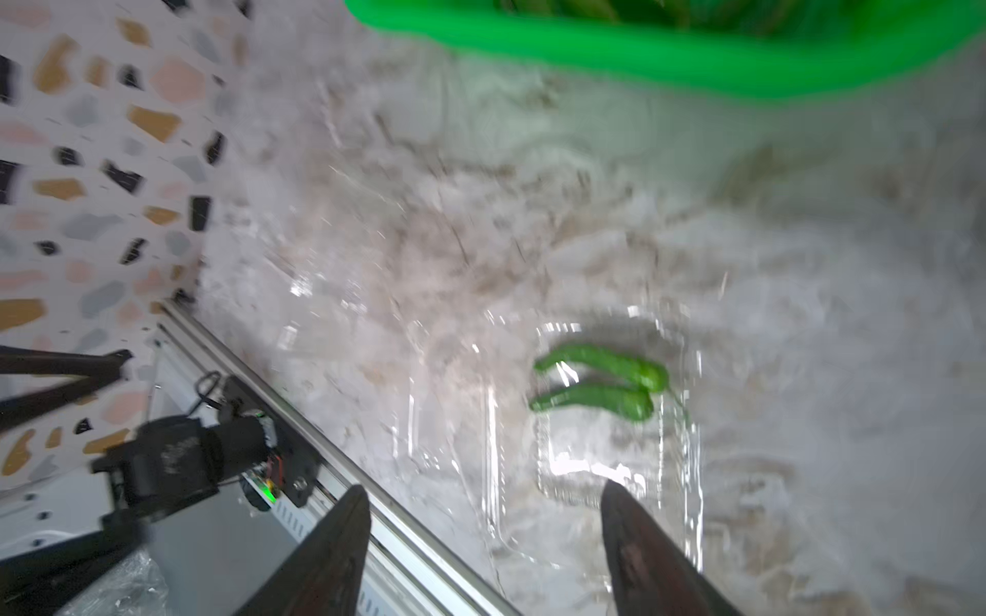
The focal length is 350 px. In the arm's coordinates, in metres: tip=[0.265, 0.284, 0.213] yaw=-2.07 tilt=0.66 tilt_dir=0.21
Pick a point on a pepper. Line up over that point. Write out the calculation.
Pepper: pixel (628, 403)
Where the gripper would land: (598, 383)
Gap right in the image ≈ 0.023 m
Gap up in the image ≈ -0.005 m
Image right, in the arm's axes = (cos(yaw), sin(yaw)) = (cos(-2.07), sin(-2.07)) = (-0.479, -0.878)
Image up, in the arm's axes = (-sin(yaw), cos(yaw)) = (0.878, -0.479)
Move = gap right × image right + gap up × image up = 0.023 × (-0.479, -0.878) + (-0.005) × (0.878, -0.479) = (-0.015, -0.018) m
Target = tip + move = (0.265, 0.284) + (-0.015, -0.018) = (0.250, 0.266) m
Length of the move = √((-0.015)² + (-0.018)²) = 0.023 m
Lined up already (within 0.02 m)? 0.023 ≥ 0.02, so no
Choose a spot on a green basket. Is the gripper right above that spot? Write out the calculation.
Green basket: pixel (665, 56)
Where the gripper would land: (598, 383)
Gap right in the image ≈ 0.045 m
Gap up in the image ≈ 0.167 m
Image right, in the arm's axes = (cos(yaw), sin(yaw)) = (cos(-2.07), sin(-2.07)) = (-0.479, -0.878)
Image up, in the arm's axes = (-sin(yaw), cos(yaw)) = (0.878, -0.479)
Move = gap right × image right + gap up × image up = 0.045 × (-0.479, -0.878) + 0.167 × (0.878, -0.479) = (0.125, -0.120) m
Target = tip + move = (0.265, 0.284) + (0.125, -0.120) = (0.390, 0.164) m
Length of the move = √(0.125² + (-0.120)²) = 0.173 m
Lined up (within 0.02 m)? 0.173 ≥ 0.02, so no
